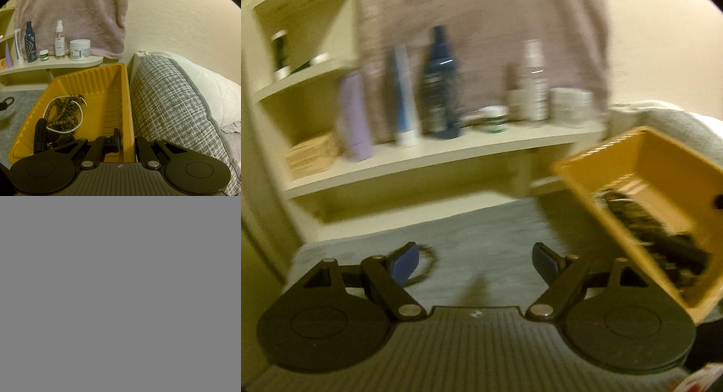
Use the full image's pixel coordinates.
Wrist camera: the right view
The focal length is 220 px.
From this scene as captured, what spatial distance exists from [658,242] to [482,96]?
296 millimetres

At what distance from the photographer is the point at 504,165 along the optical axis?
0.375 meters

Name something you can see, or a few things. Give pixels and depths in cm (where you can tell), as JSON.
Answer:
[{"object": "tray", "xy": [629, 153], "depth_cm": 30.2}, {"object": "dark bead bracelet", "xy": [426, 265]}]

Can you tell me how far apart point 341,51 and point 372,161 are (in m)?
0.166

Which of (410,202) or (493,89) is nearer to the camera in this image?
(493,89)

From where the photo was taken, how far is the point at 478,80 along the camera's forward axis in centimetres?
28.9

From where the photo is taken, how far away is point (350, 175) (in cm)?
23.0

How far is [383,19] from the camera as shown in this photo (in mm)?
207

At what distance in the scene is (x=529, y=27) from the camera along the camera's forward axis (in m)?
0.262

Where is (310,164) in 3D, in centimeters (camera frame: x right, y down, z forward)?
(-20.9, -3.3, 22.4)

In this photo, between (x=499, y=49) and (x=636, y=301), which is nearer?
(x=636, y=301)

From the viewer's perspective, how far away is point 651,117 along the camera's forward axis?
1.068 ft

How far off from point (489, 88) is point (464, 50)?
0.066 meters

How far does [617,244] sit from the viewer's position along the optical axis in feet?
0.746

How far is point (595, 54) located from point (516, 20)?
0.159 metres

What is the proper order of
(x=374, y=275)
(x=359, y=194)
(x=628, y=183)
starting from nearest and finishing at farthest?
(x=374, y=275)
(x=628, y=183)
(x=359, y=194)

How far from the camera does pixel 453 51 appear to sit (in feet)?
0.847

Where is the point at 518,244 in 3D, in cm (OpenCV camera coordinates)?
(4.8, 6.2, 24.9)
